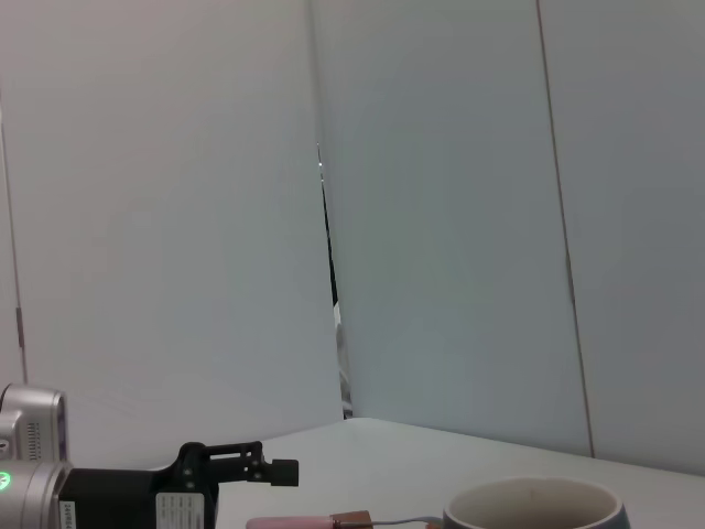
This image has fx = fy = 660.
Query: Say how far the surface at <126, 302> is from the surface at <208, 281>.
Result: 107 mm.
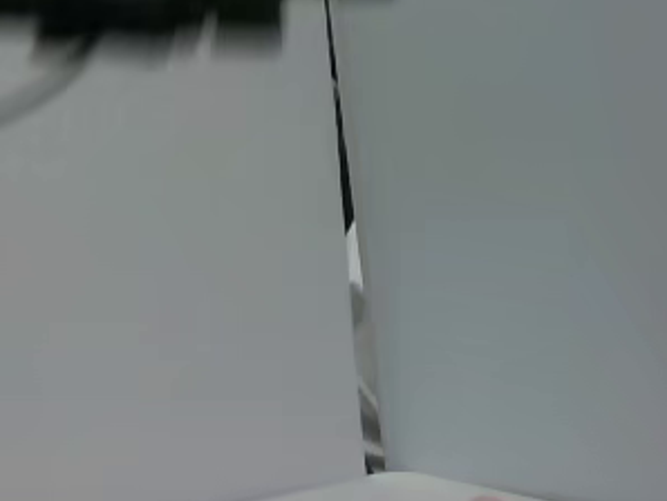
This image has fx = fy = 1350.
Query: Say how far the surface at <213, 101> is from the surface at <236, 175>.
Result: 53 mm.
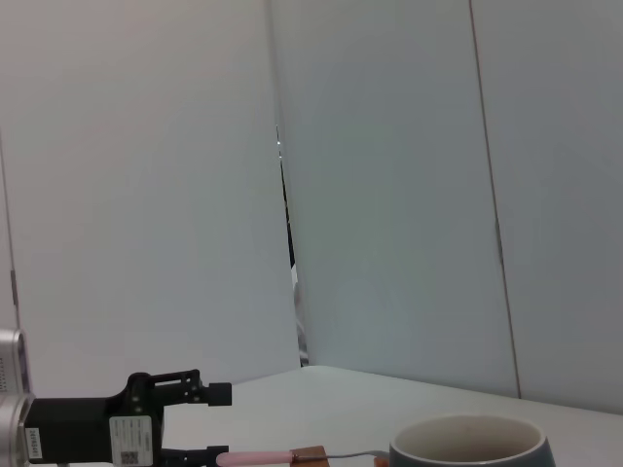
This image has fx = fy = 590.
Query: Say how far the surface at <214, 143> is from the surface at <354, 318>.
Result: 346 mm.
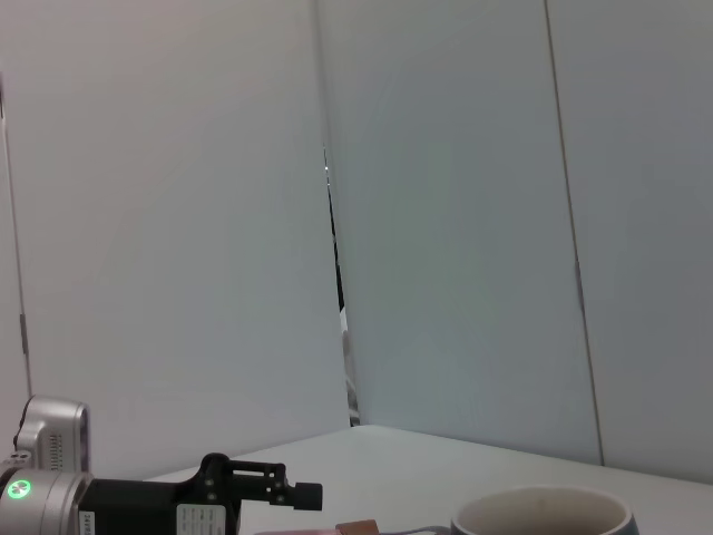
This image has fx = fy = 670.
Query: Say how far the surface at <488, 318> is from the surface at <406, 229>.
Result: 173 mm.
